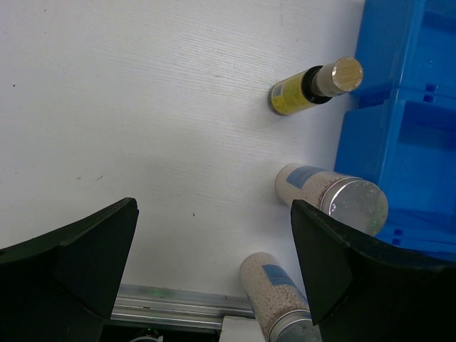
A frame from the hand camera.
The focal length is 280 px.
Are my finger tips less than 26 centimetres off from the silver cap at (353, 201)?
yes
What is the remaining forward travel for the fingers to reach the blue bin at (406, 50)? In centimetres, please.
18.7 centimetres
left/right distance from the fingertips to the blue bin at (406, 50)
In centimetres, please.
right by 18.6 centimetres
